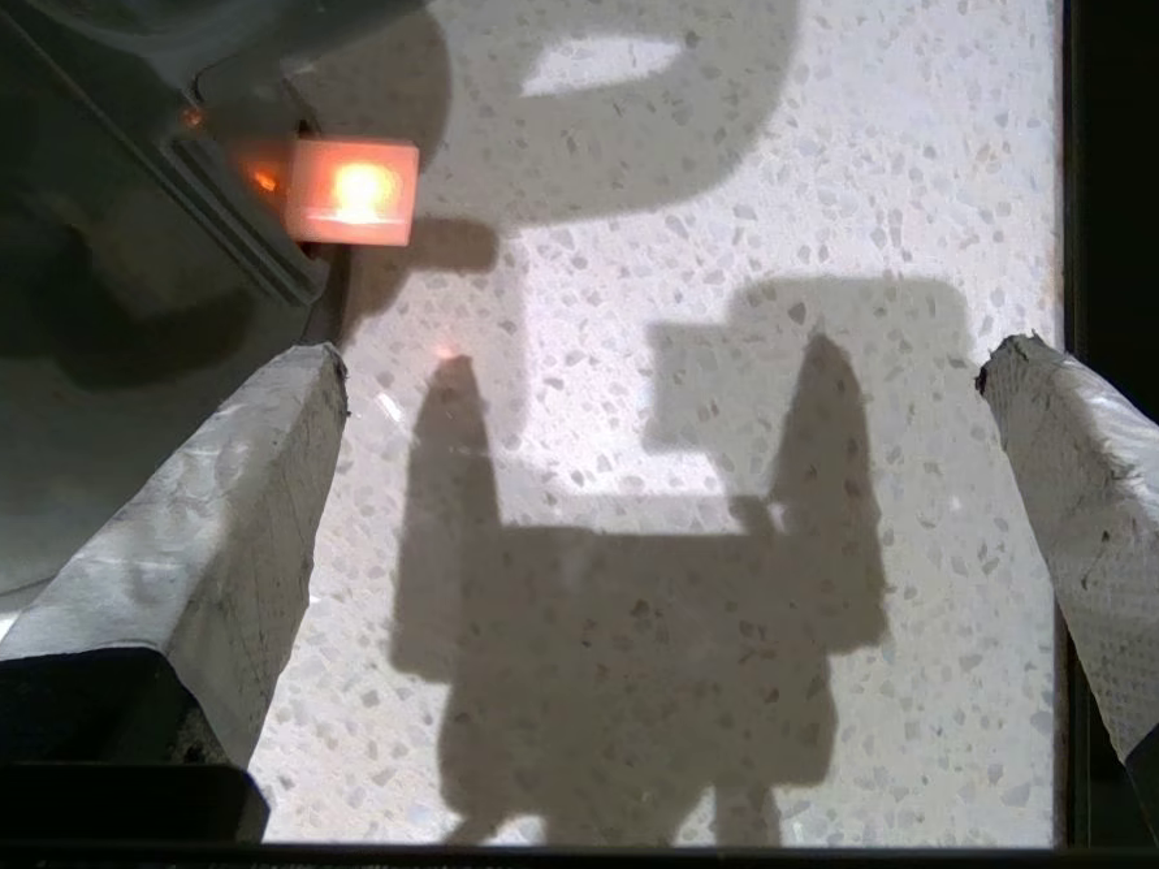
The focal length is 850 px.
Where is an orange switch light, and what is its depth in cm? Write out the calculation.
Location: (351, 187)
Edge pixels: (347, 244), (354, 140)
Span in pixels = √((354 − 347)² + (244 − 140)²) = 104 px
Actual span ≈ 1.8 cm
Depth = focal length × actual span / span in pixels = 850 × 1.8 / 104 = 14.7 cm
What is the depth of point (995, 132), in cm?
19.9
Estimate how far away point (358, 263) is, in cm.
18.9
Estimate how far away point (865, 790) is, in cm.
16.2
